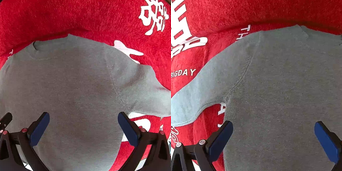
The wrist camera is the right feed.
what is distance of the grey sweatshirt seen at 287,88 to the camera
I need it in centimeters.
16.8
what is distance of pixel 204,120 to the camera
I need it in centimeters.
20.8
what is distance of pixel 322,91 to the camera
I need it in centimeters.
15.0
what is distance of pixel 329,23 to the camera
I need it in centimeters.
16.1
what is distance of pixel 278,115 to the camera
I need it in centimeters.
15.8
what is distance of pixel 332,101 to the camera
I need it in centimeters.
13.8
